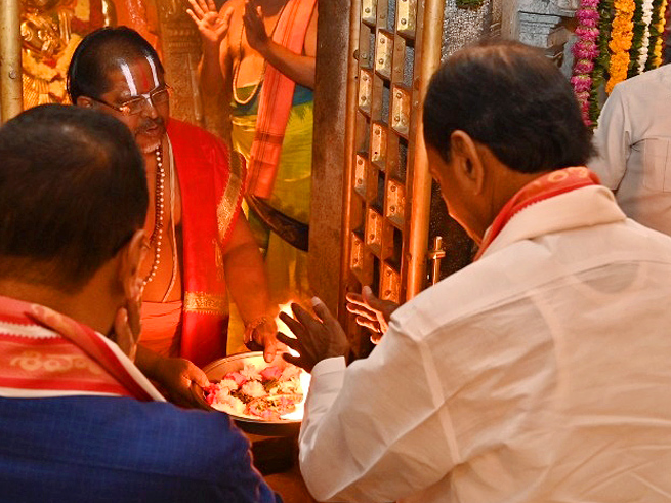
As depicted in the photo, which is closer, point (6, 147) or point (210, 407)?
point (6, 147)

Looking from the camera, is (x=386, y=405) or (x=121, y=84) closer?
(x=386, y=405)

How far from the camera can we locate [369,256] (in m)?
4.01

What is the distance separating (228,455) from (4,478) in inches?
11.9

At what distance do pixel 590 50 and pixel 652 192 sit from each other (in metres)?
1.34

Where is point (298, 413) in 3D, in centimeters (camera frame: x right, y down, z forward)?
(-14, 61, 392)

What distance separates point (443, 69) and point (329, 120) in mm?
2637

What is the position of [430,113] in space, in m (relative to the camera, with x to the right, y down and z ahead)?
(0.18, -0.26, 1.92)

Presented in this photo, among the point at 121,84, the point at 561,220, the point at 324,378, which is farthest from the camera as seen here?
the point at 121,84

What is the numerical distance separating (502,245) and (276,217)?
3456 mm

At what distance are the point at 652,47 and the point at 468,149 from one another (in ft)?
14.6

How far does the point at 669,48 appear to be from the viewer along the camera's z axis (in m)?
8.48

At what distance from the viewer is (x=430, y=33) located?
3342 millimetres

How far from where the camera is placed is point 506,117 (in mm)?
1827

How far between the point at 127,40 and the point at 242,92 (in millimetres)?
1821

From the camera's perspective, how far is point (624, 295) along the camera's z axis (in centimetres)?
170

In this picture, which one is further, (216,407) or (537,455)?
(216,407)

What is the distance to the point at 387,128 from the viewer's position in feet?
12.6

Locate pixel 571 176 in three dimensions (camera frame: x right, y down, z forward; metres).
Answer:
(0.42, -0.13, 1.79)

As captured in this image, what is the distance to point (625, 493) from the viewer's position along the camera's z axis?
69.1 inches

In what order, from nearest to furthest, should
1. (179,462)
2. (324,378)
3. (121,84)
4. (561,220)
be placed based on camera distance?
(179,462)
(561,220)
(324,378)
(121,84)

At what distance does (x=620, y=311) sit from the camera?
66.4 inches

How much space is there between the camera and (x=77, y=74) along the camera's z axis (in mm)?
3284
